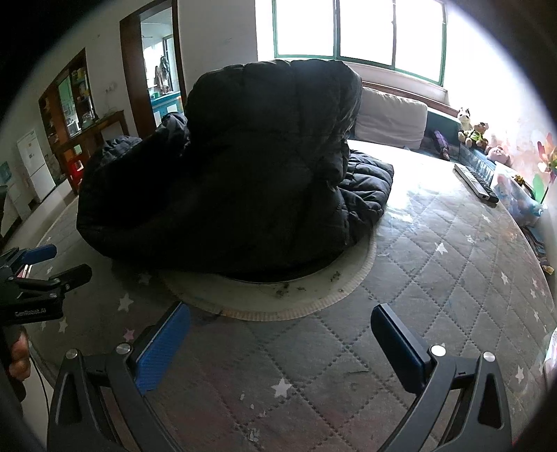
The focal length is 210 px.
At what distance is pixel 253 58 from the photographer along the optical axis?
4.718ft

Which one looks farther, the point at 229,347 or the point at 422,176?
the point at 422,176

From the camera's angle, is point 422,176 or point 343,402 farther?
point 422,176

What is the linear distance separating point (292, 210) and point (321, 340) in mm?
115

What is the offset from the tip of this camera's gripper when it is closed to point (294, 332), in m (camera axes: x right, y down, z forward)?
(0.011, 0.042, 0.042)

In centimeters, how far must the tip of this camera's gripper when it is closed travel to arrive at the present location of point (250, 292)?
7.8

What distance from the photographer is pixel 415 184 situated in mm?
333

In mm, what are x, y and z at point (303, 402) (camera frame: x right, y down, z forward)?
(18, 122, 127)

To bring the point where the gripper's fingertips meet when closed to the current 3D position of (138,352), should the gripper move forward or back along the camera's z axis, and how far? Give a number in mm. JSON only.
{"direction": "back", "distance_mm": 70}

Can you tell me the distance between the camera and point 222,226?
0.589 feet

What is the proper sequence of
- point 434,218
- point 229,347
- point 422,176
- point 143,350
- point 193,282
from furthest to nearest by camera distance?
point 422,176, point 434,218, point 193,282, point 229,347, point 143,350

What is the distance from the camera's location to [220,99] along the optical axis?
5.53 inches

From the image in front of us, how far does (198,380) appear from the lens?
0.455 feet

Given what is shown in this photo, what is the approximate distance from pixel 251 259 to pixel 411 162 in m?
0.44

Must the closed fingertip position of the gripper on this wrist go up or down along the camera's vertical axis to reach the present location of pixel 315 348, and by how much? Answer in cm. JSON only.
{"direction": "down", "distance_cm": 5.3}

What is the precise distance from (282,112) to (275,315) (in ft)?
0.55

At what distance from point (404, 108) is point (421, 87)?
113.3 centimetres

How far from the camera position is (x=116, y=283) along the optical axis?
8.05 inches

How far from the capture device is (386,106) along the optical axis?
136.0 centimetres

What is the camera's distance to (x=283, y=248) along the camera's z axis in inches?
7.75

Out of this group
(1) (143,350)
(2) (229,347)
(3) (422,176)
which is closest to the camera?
(1) (143,350)

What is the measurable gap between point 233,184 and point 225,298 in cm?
10.6

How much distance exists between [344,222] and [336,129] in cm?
9.1

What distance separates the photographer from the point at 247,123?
14.7cm

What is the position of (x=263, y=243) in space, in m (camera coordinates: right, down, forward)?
(-0.015, 0.003, 0.191)

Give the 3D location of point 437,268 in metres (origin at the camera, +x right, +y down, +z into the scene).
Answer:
(0.188, 0.033, 0.206)
